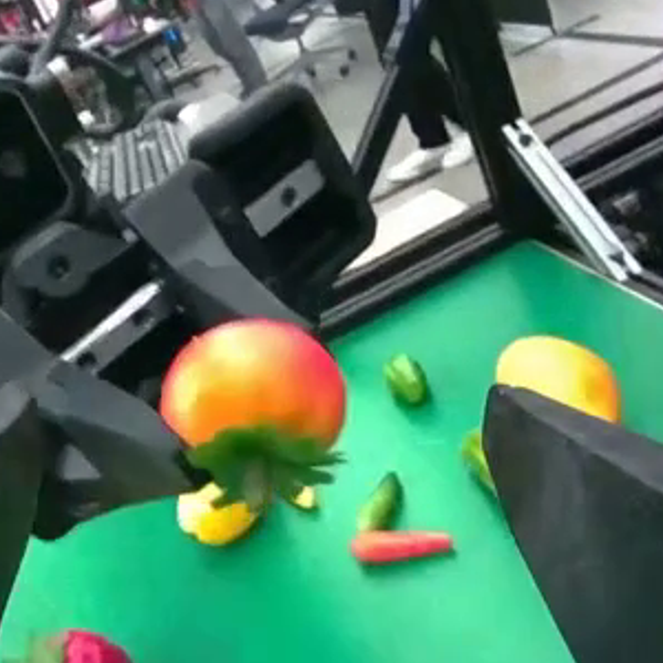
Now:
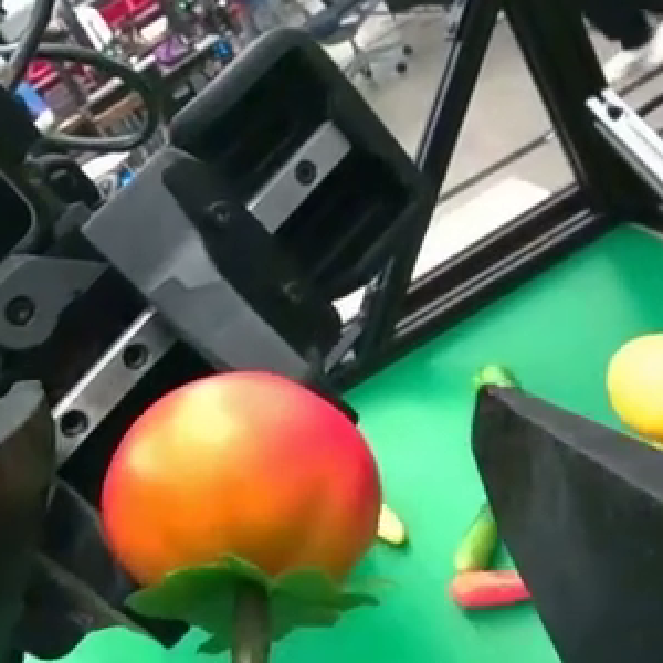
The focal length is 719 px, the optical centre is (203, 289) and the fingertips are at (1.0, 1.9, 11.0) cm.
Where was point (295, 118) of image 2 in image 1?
[284, 151]
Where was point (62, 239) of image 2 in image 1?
[92, 215]
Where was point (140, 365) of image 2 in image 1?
[144, 325]
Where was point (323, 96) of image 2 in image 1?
[311, 142]
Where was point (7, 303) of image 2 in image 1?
[51, 259]
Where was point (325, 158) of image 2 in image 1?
[305, 187]
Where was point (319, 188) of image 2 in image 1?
[297, 210]
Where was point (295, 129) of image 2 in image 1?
[283, 160]
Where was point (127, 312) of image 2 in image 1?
[132, 282]
